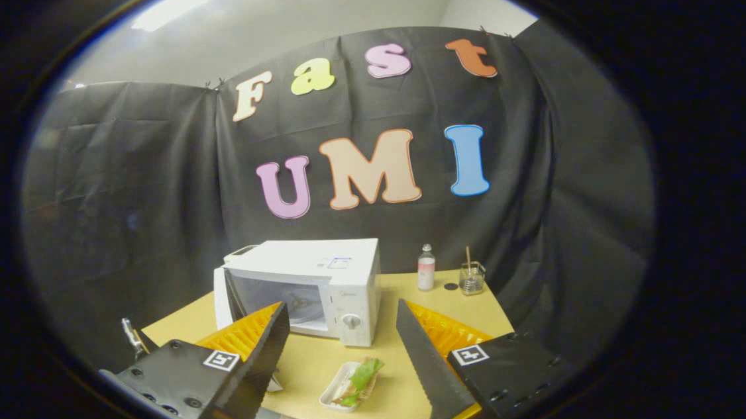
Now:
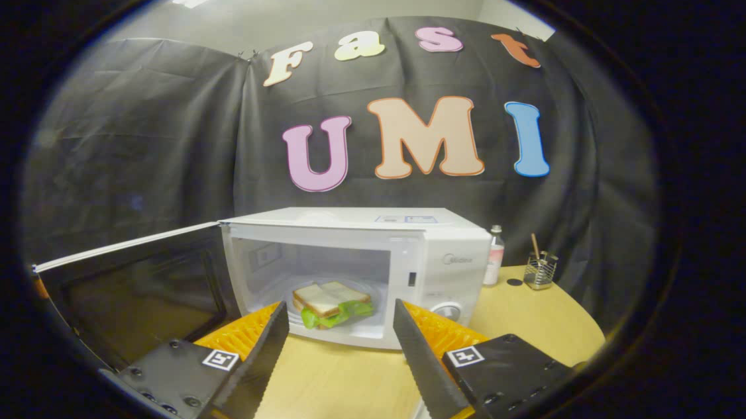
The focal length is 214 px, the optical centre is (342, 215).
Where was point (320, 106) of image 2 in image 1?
[282, 144]
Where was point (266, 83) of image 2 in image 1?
[234, 118]
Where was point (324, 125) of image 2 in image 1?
[287, 164]
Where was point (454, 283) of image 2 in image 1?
[350, 304]
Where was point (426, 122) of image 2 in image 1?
[368, 159]
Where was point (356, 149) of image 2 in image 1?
[315, 185]
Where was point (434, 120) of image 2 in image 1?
[376, 155]
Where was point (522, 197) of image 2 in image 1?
[461, 214]
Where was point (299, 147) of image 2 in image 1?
[270, 182]
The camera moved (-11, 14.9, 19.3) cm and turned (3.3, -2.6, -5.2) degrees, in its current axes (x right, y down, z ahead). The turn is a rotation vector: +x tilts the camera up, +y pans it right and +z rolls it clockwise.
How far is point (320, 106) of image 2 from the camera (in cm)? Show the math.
Match in image 1: (282, 144)
Lens distortion: too large to triangulate
Depth by eye ≈ 72.2 cm
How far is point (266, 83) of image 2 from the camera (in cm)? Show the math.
Match in image 1: (234, 118)
Lens distortion: too large to triangulate
Depth by eye ≈ 81.7 cm
